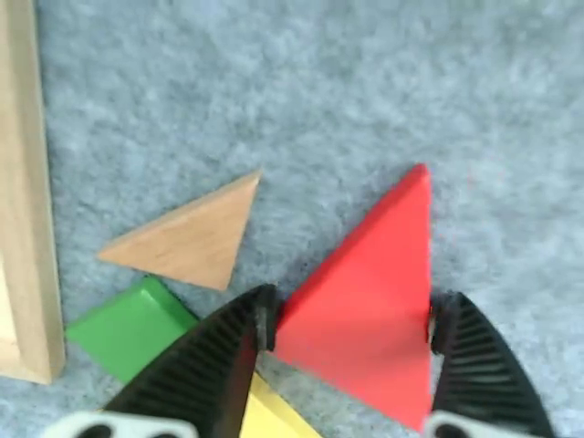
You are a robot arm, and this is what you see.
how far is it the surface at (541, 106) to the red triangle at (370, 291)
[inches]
About 2.2 inches.

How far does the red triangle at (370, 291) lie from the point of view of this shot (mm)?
About 104 millimetres.

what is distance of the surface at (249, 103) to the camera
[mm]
About 93 millimetres.

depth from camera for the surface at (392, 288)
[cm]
About 10.3 centimetres.

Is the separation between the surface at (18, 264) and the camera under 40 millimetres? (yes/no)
No.

